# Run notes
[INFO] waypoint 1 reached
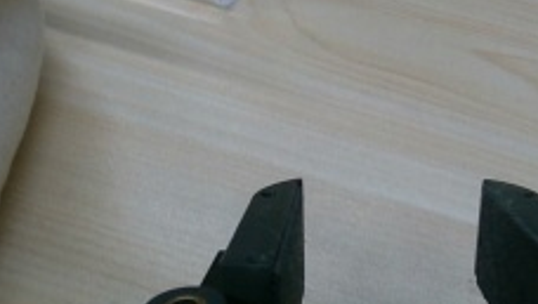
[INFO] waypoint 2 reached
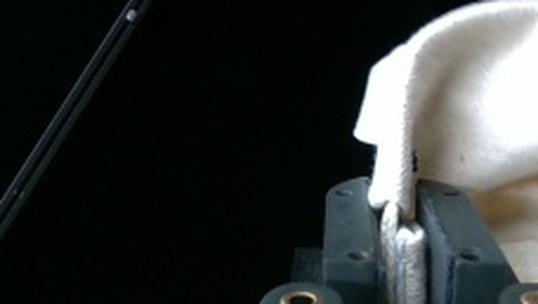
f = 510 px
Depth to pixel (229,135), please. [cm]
Roughly 124.1 cm.
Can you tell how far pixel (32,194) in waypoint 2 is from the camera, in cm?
Roughly 108.7 cm.
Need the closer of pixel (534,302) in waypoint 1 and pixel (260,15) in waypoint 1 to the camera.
Pixel (534,302) in waypoint 1.
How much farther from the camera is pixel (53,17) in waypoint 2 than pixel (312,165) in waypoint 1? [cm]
93.1 cm.
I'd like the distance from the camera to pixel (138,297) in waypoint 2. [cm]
Roughly 118.7 cm.
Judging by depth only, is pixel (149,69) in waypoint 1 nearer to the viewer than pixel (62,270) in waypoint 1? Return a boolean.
False
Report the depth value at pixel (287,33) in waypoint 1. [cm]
Roughly 18.3 cm.
